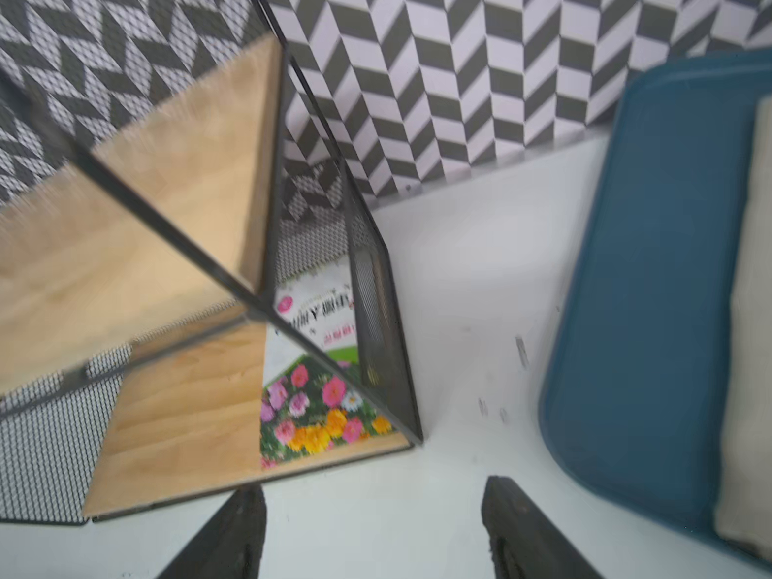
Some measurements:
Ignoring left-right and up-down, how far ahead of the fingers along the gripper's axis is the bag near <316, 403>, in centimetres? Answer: 11.1 centimetres or so.
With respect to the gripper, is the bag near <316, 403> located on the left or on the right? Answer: Pretty sure it's left.
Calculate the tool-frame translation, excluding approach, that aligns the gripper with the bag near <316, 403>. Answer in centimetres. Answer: Move 1.9 centimetres to the left and 7.5 centimetres down.
